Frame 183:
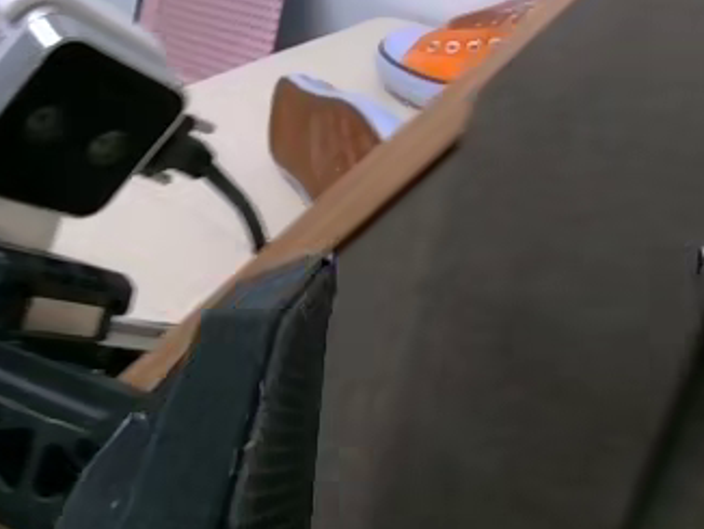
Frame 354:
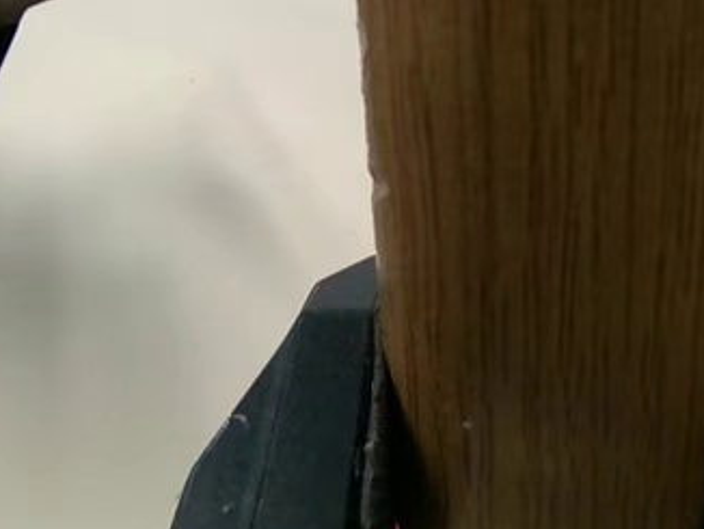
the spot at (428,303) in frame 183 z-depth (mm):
142
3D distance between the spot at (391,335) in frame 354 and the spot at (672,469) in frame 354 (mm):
25
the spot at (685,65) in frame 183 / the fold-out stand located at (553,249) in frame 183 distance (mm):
36
